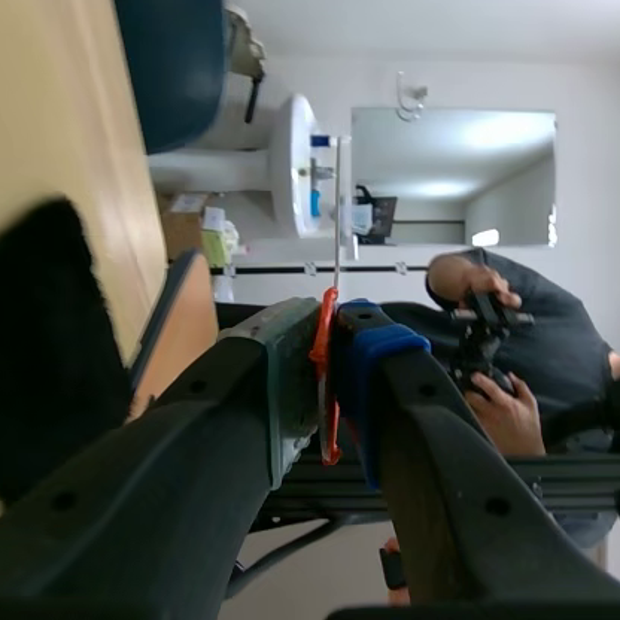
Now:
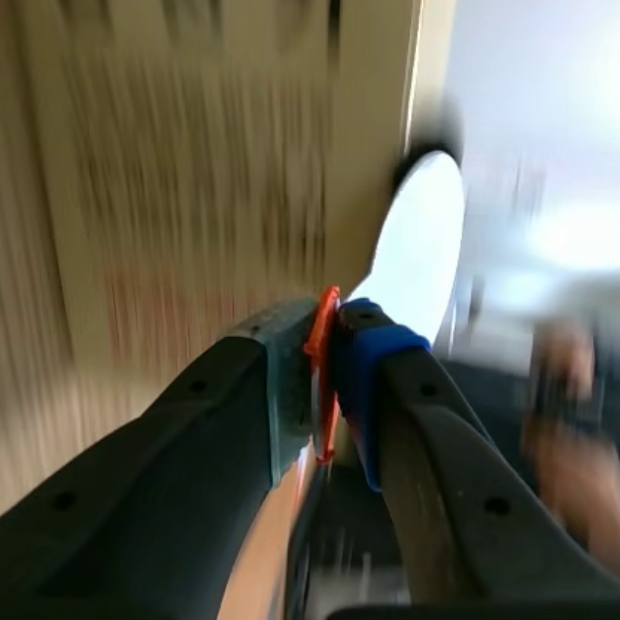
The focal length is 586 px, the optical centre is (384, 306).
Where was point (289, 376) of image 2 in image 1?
on the gripper
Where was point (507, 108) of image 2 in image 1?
[372, 19]
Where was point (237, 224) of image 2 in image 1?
out of view
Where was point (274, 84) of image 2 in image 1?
out of view
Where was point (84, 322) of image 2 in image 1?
out of view
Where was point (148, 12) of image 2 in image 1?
out of view
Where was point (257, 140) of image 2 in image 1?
out of view
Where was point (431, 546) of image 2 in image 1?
on the gripper
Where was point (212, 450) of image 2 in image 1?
on the gripper
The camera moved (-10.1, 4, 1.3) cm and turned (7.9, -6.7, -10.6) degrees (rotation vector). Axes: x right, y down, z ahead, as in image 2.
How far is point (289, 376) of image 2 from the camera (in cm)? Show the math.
In image 1: it moves with the camera, so can't triangulate
Depth ≈ 10.6 cm
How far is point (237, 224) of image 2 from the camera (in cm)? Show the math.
In image 1: out of view, so can't triangulate
Depth ≈ 15.8 cm
